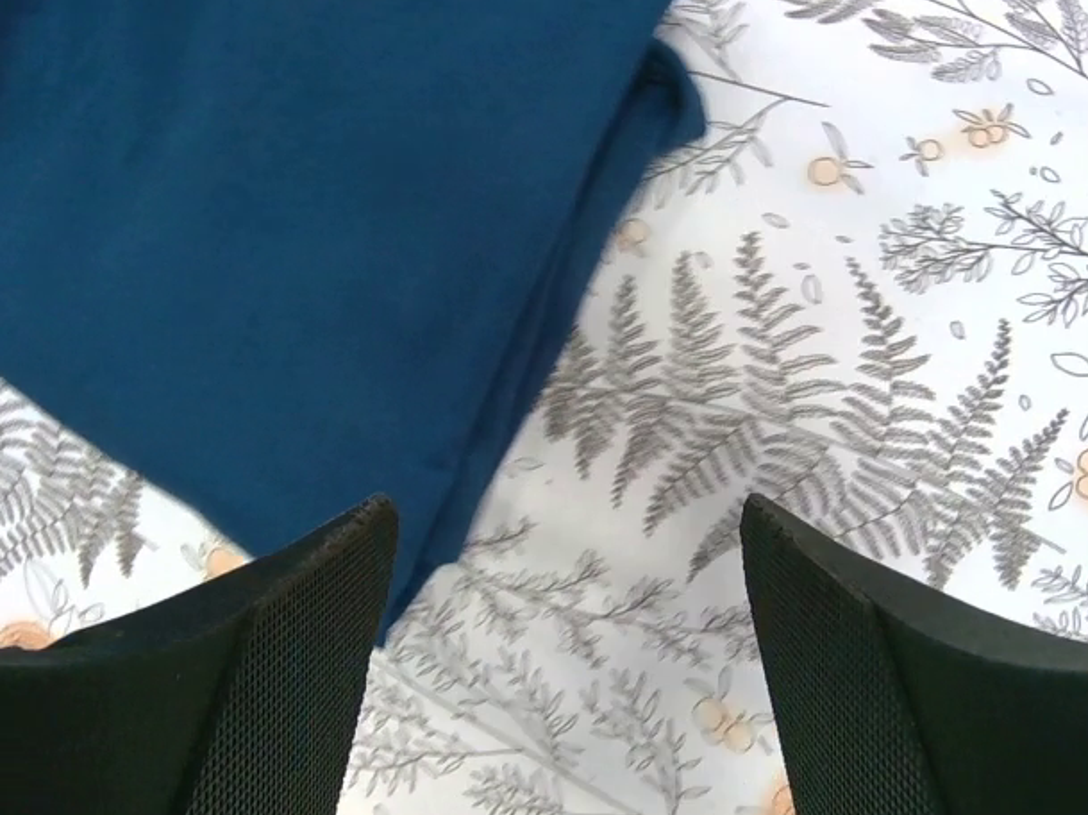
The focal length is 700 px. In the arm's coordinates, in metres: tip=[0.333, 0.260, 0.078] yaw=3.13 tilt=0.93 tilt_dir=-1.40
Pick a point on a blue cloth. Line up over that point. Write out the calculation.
Blue cloth: pixel (308, 215)
Where the gripper would land: (618, 492)
Gap right in the image ≈ -0.090 m
Gap up in the image ≈ 0.083 m
Image right, in the arm's axes = (cos(yaw), sin(yaw)) = (cos(3.13), sin(3.13)) = (-1.000, 0.012)
Image up, in the arm's axes = (-sin(yaw), cos(yaw)) = (-0.012, -1.000)
Move = gap right × image right + gap up × image up = -0.090 × (-1.000, 0.012) + 0.083 × (-0.012, -1.000) = (0.089, -0.084) m
Target = tip + move = (0.333, 0.260) + (0.089, -0.084) = (0.422, 0.176) m
Distance to move = √(0.089² + (-0.084)²) = 0.122 m
Lined up before moving (within 0.02 m)? 0.122 ≥ 0.02, so no
